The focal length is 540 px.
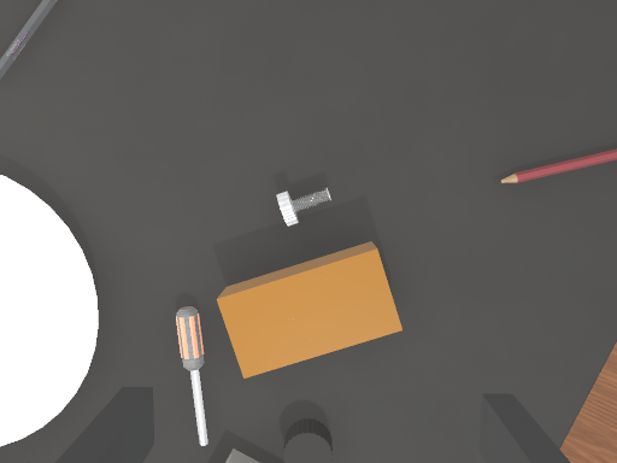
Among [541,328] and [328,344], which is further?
[541,328]

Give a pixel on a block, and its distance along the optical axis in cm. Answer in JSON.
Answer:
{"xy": [309, 310], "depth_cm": 36.4}

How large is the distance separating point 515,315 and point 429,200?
10.7 centimetres

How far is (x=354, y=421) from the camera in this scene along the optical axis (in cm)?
41.4

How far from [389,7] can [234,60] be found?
0.12 metres

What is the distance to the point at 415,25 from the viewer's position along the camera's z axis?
1.252 feet

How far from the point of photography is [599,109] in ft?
1.26

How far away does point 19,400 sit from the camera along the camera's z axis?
406mm

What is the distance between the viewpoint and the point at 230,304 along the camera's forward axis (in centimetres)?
36.5

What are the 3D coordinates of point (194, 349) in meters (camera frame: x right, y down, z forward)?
(-0.083, 0.086, 0.394)

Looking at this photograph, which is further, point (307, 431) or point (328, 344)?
point (307, 431)

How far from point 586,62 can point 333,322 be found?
0.26m

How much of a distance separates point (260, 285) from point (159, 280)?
0.294 ft

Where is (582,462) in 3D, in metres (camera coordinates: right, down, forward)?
(0.607, 0.511, 1.198)

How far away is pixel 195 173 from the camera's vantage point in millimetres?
396

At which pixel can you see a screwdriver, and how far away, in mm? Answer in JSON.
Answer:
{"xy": [193, 359], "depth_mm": 395}

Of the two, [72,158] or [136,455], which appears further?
[72,158]

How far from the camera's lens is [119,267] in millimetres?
404

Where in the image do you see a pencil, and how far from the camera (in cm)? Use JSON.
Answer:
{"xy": [560, 166], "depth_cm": 38.3}

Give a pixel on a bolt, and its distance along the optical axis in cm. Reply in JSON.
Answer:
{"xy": [299, 204], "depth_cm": 38.0}

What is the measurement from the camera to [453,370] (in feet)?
1.34
